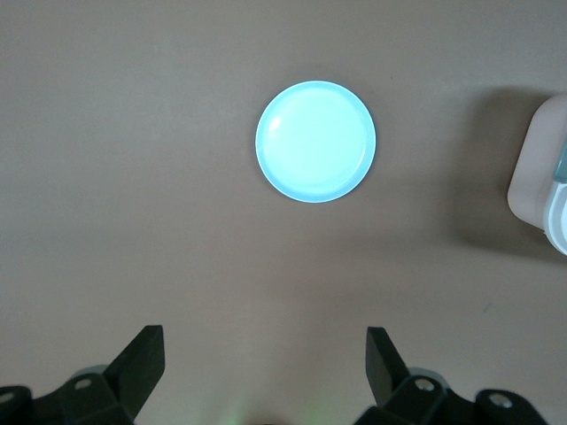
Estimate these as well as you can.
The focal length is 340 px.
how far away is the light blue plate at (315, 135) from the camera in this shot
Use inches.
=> 21.3 in.
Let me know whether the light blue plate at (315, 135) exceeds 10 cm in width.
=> Yes.
